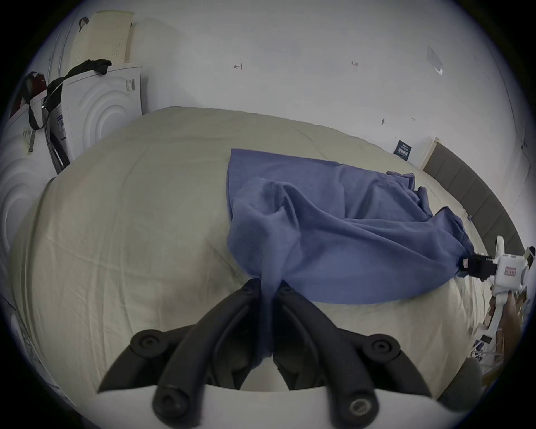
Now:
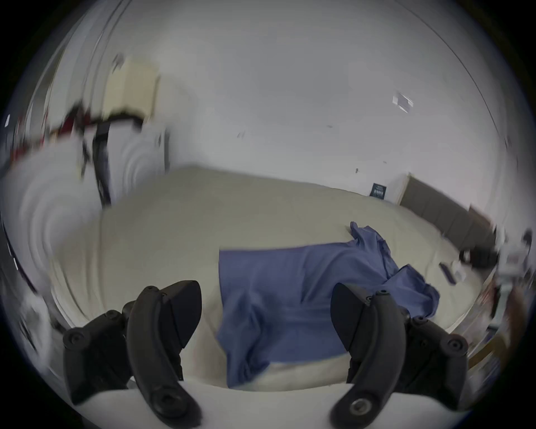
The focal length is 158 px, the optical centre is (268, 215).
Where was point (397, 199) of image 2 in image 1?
[420, 165]
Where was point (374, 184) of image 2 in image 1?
[400, 142]
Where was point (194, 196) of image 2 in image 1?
[164, 138]
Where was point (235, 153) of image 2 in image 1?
[230, 88]
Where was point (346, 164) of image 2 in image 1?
[371, 112]
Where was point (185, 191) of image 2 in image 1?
[153, 134]
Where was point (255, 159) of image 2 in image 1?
[256, 95]
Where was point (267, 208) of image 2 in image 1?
[276, 149]
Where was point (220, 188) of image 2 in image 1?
[204, 126]
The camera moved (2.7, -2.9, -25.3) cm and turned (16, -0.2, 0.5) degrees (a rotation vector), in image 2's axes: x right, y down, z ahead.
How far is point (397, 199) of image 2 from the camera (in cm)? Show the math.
Same point in image 1: (420, 165)
Lens distortion: too large to triangulate
Estimated depth ≈ 125.1 cm
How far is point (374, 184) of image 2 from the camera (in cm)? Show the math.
Same point in image 1: (400, 142)
Lens distortion: too large to triangulate
Estimated depth ≈ 122.6 cm
